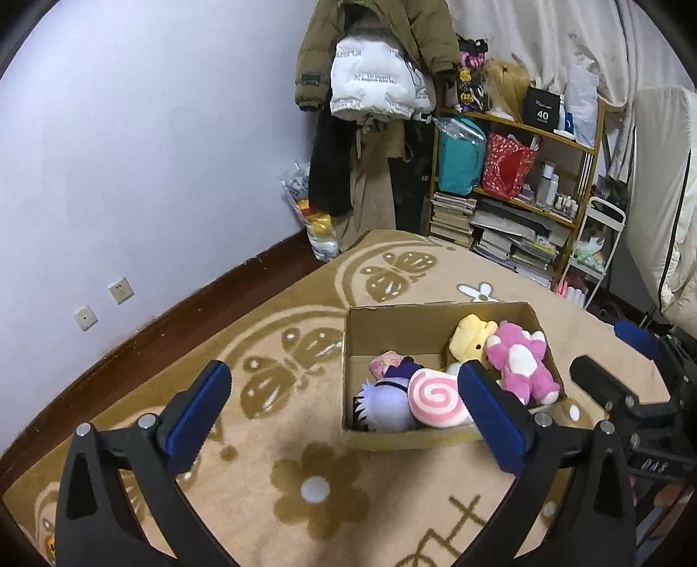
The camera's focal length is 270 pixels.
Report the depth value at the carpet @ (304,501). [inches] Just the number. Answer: 9
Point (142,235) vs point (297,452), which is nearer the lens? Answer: point (297,452)
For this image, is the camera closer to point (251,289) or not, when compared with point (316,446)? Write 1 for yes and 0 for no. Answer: 0
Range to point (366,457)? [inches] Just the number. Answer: 11
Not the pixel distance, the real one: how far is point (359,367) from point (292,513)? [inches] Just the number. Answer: 9
